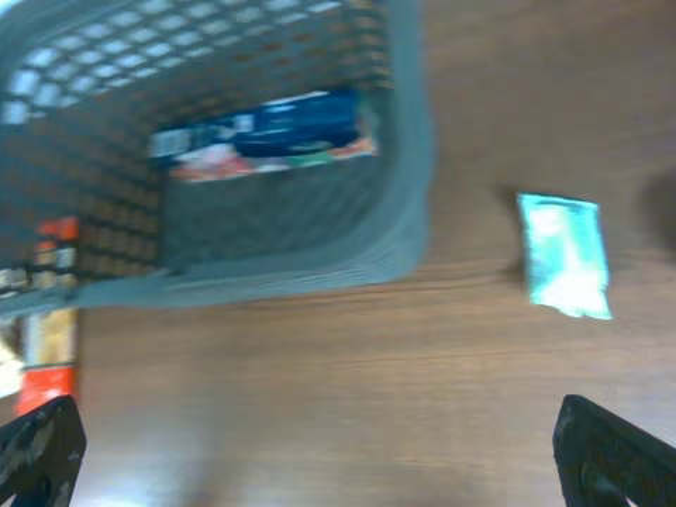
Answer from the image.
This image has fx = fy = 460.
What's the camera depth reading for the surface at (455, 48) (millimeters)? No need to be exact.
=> 561 millimetres
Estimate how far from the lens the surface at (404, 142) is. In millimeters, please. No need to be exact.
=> 248 millimetres
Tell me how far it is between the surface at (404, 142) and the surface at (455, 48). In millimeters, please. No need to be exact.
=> 383 millimetres
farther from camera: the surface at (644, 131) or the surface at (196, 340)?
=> the surface at (196, 340)
